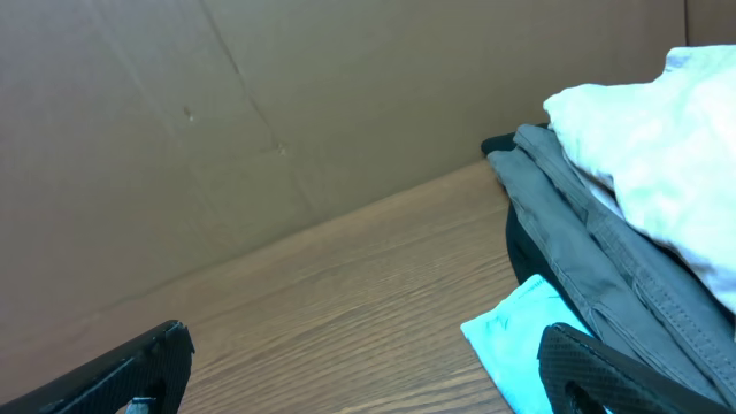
Side offset from my fingertips to the white fabric at 648,132? Round it. Tell me briefly.
Roughly 0.25 metres to the right for the white fabric at 648,132.
how much further does the gripper need to advance to be level with the white fabric at 648,132
Round it. Tell me briefly.
0.26 metres.
